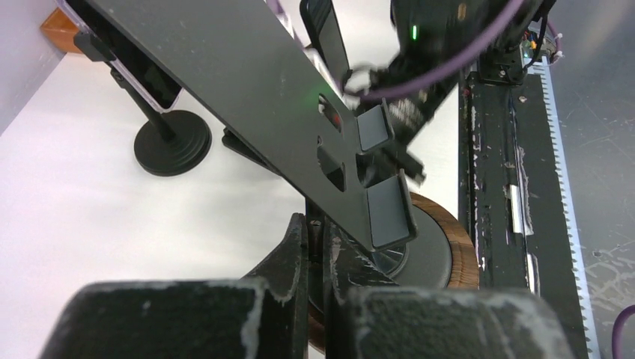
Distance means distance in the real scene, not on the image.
The estimated distance from point (400, 69) to point (442, 140) is 10in.
The distance from the camera to point (400, 69) comes out to 10in.
The camera sees point (598, 253) at a depth of 15in.
The distance from the camera to point (503, 90) comes out to 20in.
Given point (493, 149) and point (523, 55), the farther one from the lens is point (523, 55).
Relative to the camera, point (618, 224) sits at a depth of 16in.
